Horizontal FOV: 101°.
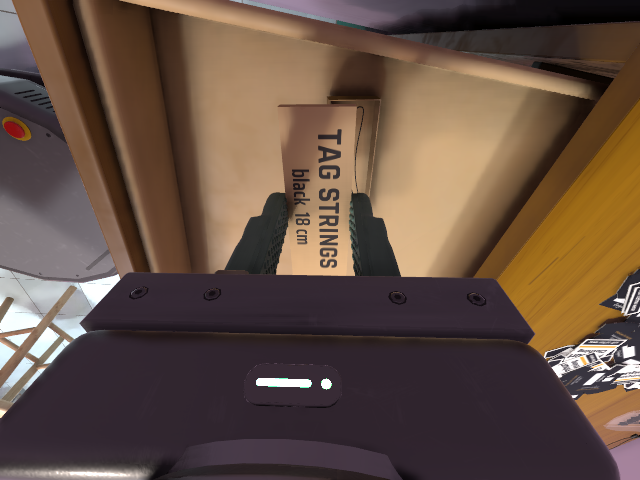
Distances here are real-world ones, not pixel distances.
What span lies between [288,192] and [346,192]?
33 mm

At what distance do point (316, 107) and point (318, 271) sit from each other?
0.10 metres

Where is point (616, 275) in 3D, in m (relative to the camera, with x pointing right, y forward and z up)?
(0.210, 0.188, -0.025)

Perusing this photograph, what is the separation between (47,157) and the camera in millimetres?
595

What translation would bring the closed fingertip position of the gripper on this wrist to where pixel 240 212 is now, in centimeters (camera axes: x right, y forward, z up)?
(-7.3, 8.2, 0.5)

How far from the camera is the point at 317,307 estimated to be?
2.71 inches

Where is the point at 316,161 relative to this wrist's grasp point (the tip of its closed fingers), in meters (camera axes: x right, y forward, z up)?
(-0.001, -0.021, 0.022)

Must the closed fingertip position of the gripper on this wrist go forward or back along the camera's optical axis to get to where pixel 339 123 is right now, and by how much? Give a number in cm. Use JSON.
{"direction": "back", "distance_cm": 3.3}

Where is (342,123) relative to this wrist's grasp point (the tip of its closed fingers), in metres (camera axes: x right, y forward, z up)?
(0.012, -0.033, 0.037)

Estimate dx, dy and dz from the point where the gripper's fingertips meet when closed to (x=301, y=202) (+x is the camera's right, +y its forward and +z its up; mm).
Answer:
(-10, -7, 2)

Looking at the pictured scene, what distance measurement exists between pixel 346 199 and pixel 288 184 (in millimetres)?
34

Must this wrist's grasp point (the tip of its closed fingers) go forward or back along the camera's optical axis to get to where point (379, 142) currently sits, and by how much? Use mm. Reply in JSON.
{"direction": "forward", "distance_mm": 51}

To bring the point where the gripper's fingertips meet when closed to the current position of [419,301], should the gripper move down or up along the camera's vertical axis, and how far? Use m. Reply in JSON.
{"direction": "down", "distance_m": 0.036}

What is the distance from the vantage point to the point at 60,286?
3.813 feet

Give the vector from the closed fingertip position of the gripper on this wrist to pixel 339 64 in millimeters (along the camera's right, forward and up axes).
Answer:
(14, 18, 99)

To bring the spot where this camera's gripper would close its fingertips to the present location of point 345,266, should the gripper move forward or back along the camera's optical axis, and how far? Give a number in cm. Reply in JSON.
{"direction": "forward", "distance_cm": 2.0}

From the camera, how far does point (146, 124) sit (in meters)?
0.17

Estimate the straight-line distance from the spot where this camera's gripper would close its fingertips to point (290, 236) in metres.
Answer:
0.03

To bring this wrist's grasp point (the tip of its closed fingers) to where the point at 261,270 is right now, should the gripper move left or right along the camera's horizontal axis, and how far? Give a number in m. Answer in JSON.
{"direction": "left", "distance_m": 0.022}

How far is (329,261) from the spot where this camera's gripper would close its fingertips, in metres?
0.04
